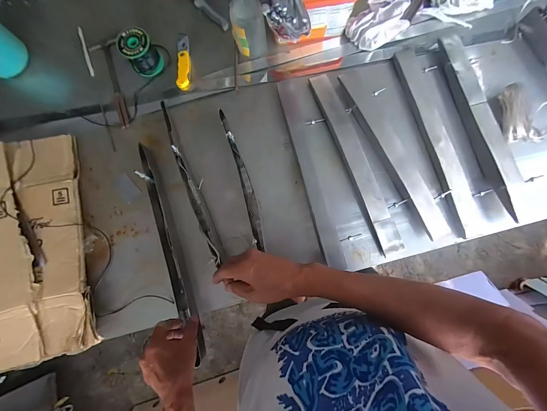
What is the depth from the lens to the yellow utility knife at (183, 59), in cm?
57.7
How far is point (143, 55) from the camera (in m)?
0.524
